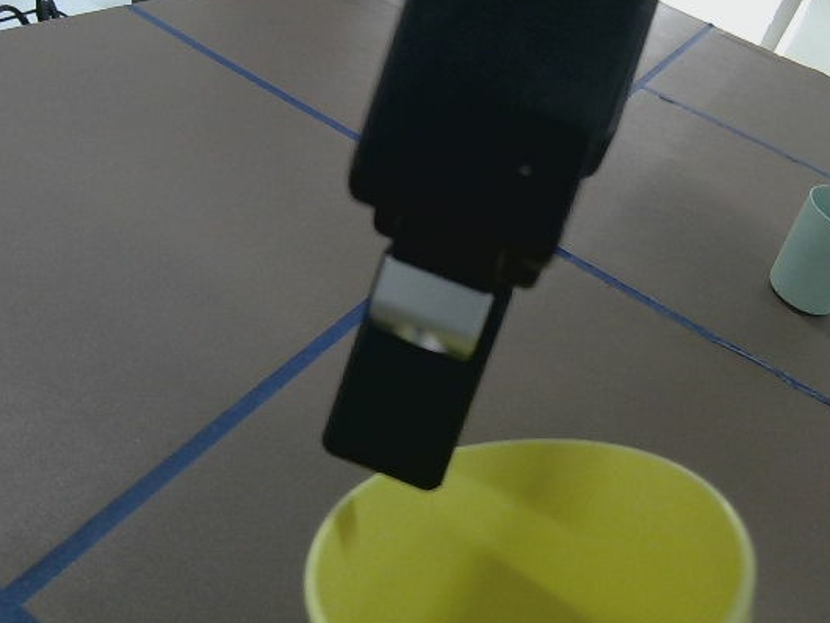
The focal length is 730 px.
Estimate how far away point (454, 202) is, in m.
0.11
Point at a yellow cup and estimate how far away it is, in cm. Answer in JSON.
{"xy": [552, 534], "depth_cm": 18.5}
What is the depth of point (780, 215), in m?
0.71
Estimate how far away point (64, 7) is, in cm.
81.5
